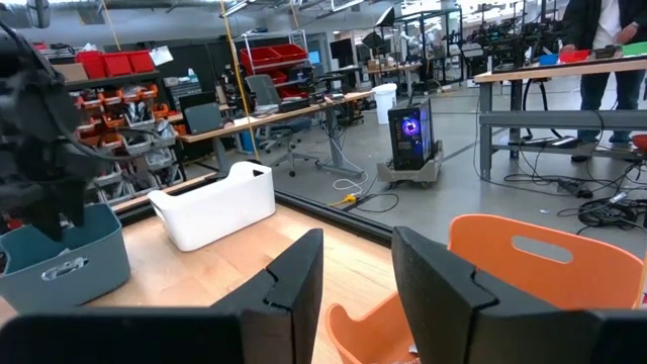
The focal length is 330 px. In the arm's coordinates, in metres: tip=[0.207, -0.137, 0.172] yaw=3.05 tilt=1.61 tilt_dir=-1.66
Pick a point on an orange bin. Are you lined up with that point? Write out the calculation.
Orange bin: pixel (593, 282)
Going straight down, the gripper lands: below the image
Error right in the image ≈ 0.176 m
Error up in the image ≈ 0.118 m
Image right, in the arm's axes = (cos(yaw), sin(yaw)) = (cos(3.05), sin(3.05)) = (-0.996, 0.091)
Image up, in the arm's axes = (-sin(yaw), cos(yaw)) = (-0.091, -0.996)
Move = error right × image right + error up × image up = 0.176 × (-0.996, 0.091) + 0.118 × (-0.091, -0.996) = (-0.186, -0.102) m
Goal = tip + move = (0.207, -0.137) + (-0.186, -0.102) = (0.021, -0.239) m
Distance to move = √((-0.186)² + (-0.102)²) = 0.212 m
Lined up (within 0.02 m)? 0.212 ≥ 0.02, so no
